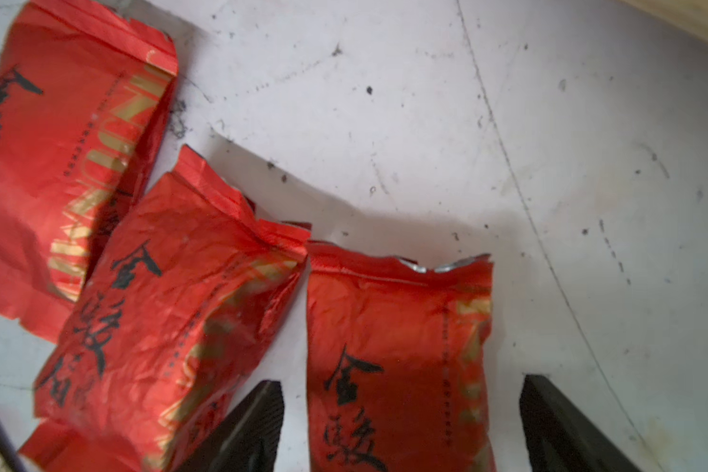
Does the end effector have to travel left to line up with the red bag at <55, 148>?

Yes

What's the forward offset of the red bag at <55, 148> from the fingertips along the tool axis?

3.4 centimetres

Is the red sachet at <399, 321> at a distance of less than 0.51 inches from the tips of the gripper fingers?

No

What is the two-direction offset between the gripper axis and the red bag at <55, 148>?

Left: 10.8 centimetres, then up: 6.0 centimetres

